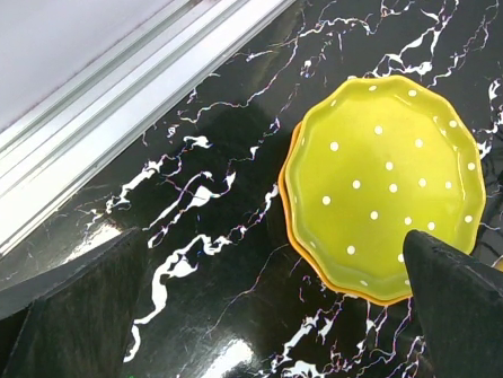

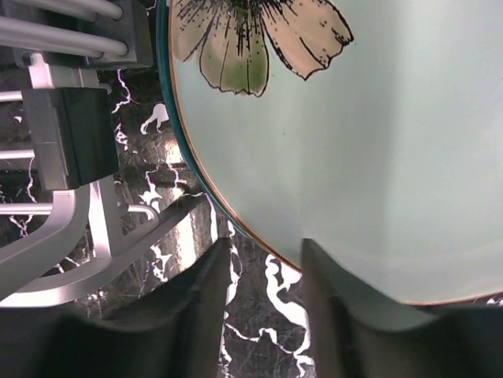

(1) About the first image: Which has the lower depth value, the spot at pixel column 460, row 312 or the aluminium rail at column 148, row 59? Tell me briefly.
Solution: It looks like the spot at pixel column 460, row 312 is nearer.
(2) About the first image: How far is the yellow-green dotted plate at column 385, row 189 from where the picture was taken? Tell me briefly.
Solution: It's roughly 38.7 cm from the lens.
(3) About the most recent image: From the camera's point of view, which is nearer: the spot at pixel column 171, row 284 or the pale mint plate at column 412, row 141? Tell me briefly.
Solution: The spot at pixel column 171, row 284 is closest.
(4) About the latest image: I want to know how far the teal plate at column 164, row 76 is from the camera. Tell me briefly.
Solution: Maybe 15.3 cm.
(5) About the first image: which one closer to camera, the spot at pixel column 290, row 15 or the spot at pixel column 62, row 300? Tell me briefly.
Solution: The spot at pixel column 62, row 300, I think.
